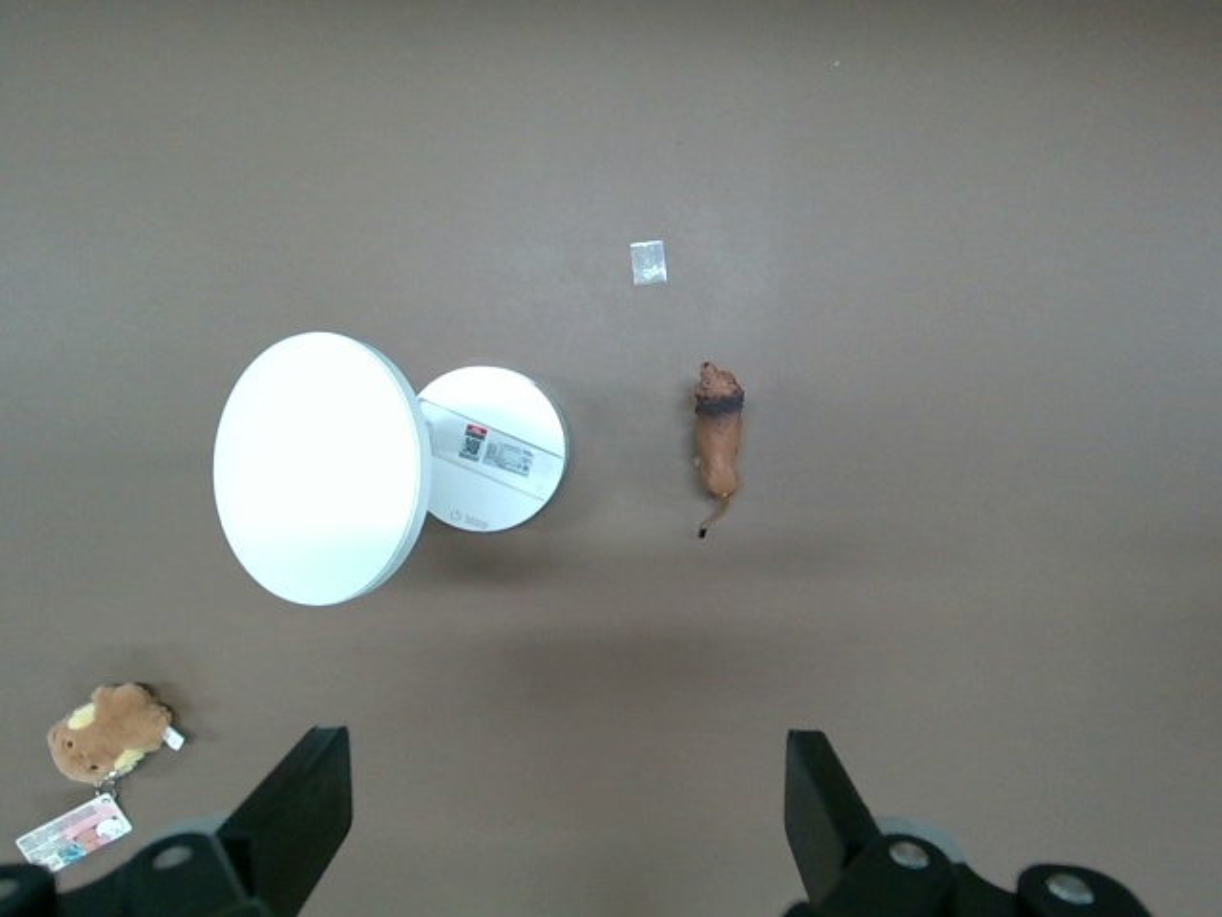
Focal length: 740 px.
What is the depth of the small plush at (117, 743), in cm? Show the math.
True size ≈ 5.7 cm
Opposite edges: (85, 706), (135, 764)
Size in the image = sqrt((135 - 85)^2 + (764 - 706)^2) = 77 px
Depth = focal length * true size / size in the image = 740 * 5.7 / 77 = 54.8 cm
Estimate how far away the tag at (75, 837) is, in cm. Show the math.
True size ≈ 3.8 cm
Opposite edges: (63, 814), (85, 856)
Size in the image = sqrt((85 - 63)^2 + (856 - 814)^2) = 47 px
Depth = focal length * true size / size in the image = 740 * 3.8 / 47 = 59.8 cm
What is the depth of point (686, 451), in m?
0.551
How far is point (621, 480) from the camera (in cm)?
55.3
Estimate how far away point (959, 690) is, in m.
0.567
